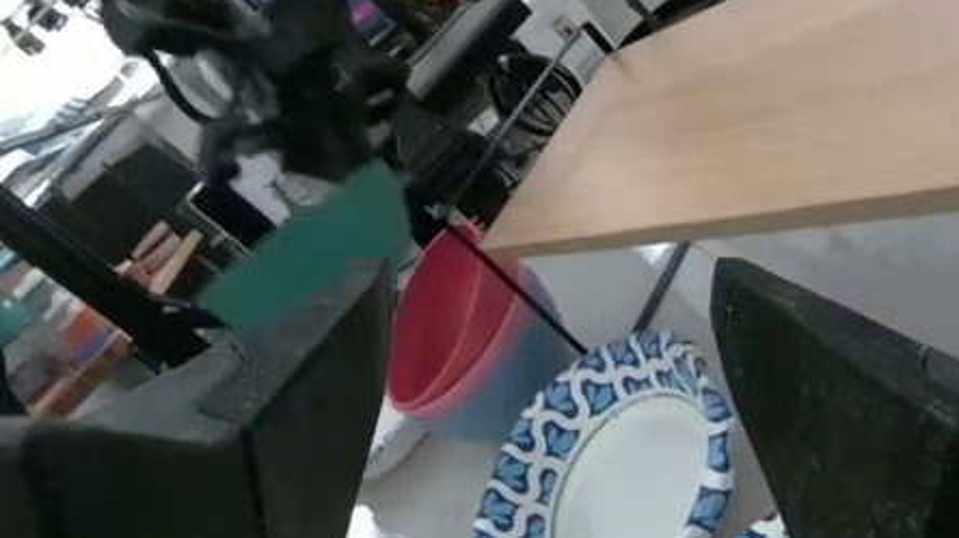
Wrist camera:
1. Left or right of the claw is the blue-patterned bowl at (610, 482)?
Right for the blue-patterned bowl at (610, 482).
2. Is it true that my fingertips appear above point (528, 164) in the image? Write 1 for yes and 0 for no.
0.
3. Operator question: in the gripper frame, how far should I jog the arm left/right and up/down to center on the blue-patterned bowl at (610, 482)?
Shift 0.060 meters to the right and 0.281 meters down.
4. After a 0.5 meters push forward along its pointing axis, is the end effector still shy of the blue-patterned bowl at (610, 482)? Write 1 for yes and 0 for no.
0
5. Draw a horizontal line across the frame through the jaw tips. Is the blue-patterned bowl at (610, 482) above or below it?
The blue-patterned bowl at (610, 482) appears below the jaw tips in the frame.
